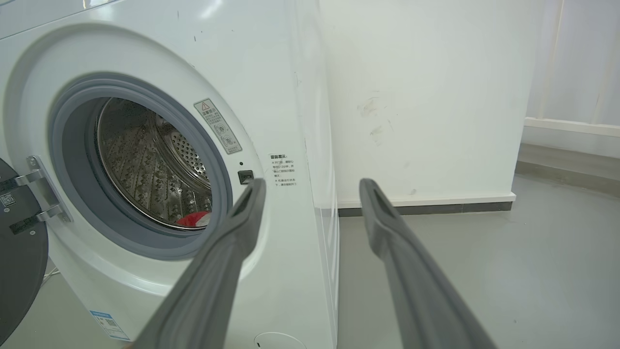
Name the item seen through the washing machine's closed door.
The door is open; a red item is inside.
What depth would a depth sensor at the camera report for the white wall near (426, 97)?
Around 83.7 cm.
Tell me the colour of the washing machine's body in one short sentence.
The washing machine's body is white.
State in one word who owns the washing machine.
Unknown
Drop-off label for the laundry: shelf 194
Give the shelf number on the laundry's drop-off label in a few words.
Shelf 194
